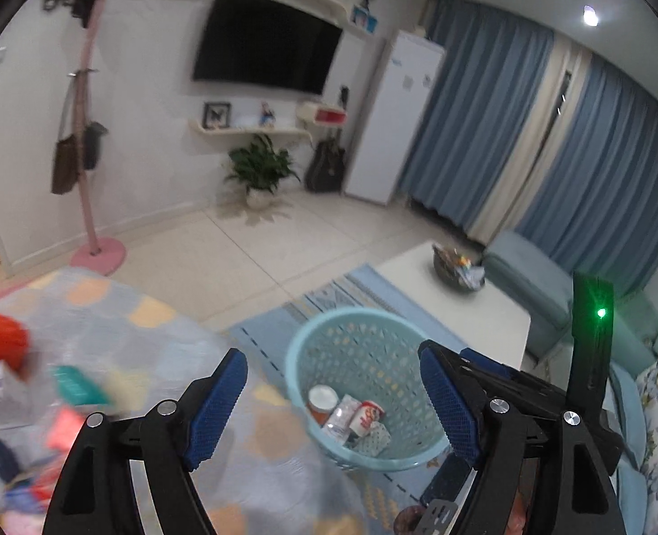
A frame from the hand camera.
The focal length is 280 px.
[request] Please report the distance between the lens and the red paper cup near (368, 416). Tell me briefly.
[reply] Approximately 49.4 cm.
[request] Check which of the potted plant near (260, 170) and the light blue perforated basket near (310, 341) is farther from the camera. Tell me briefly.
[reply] The potted plant, I'd say.
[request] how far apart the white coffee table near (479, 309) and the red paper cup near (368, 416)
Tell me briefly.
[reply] Somewhere around 74.6 cm.
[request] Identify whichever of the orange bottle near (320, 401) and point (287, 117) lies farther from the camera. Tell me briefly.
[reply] Point (287, 117) is the farther one.
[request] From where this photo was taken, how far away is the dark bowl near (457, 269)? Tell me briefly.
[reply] Approximately 108.3 cm.
